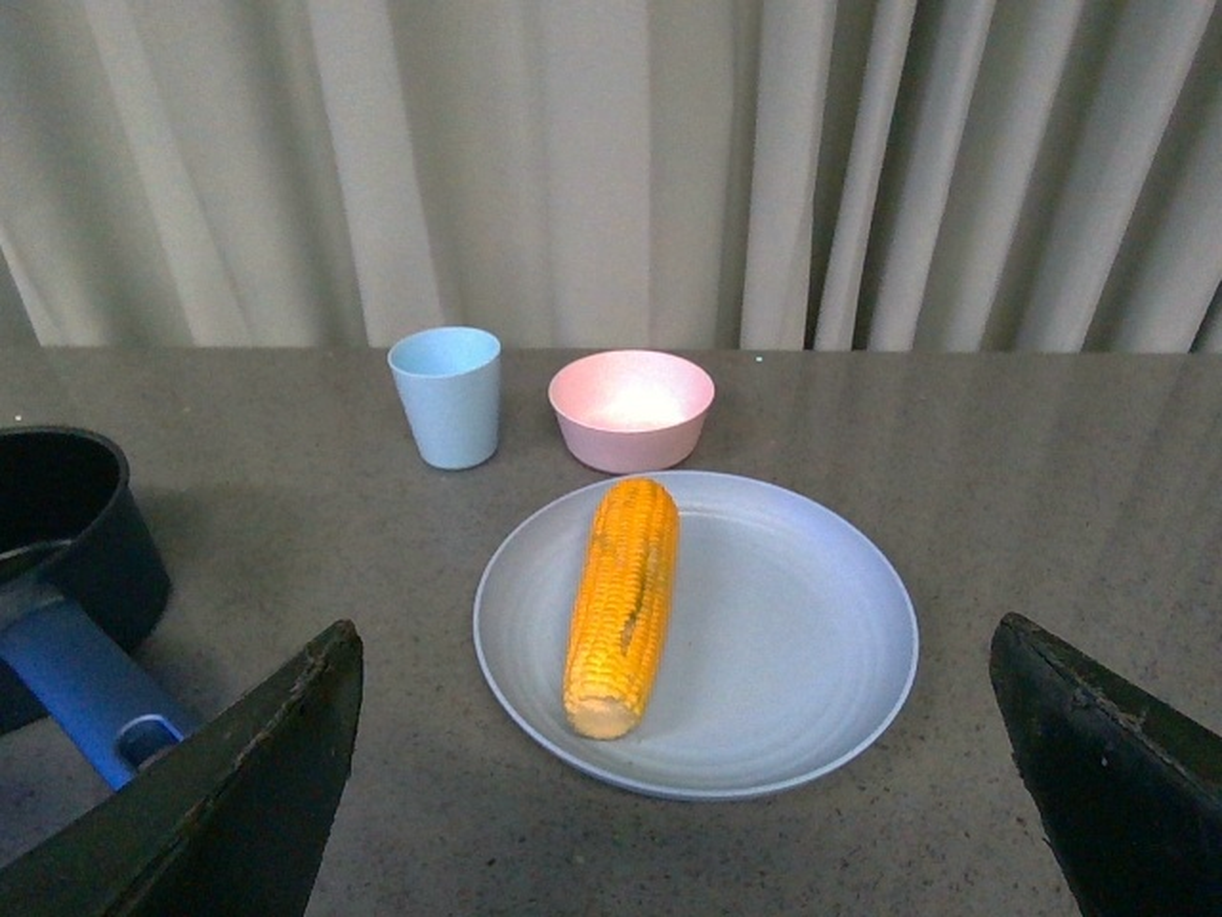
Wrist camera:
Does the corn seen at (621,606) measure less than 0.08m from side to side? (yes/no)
Yes
